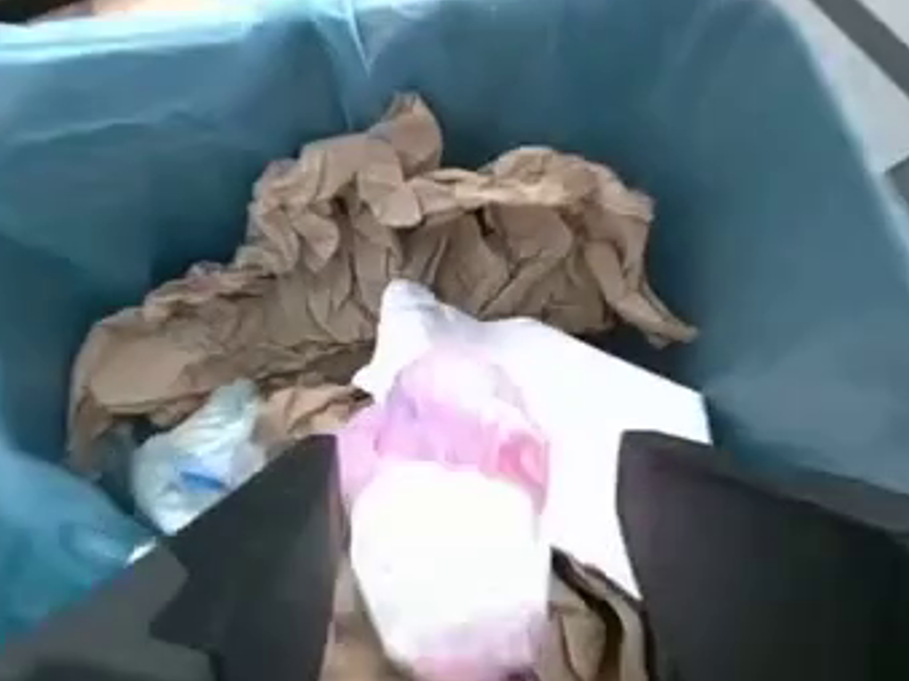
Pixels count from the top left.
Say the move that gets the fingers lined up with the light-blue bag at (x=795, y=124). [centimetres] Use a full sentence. The horizontal and vertical correction to target the light-blue bag at (x=795, y=124) is 6.7cm right and 3.1cm up.
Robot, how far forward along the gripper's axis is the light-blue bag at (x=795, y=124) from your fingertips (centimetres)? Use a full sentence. Only counting the approach direction, the light-blue bag at (x=795, y=124) is forward of the fingertip plane by 7.6cm.
